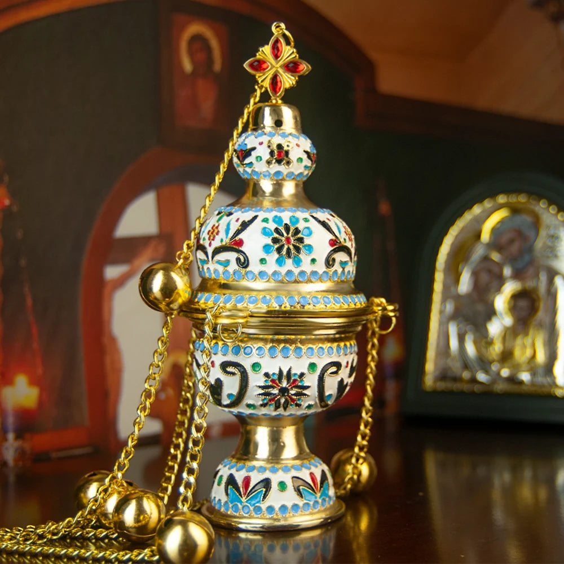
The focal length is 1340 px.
**The censer body — depth? Give it in inches. Number only.**
25.8

**In this picture, how far from the camera is the censer base? Give it in inches. Number only.**
26.3

**Need depth of the brass bell @ column 164, row 286 from the camera. Give it in inches. Number only.**
26.3

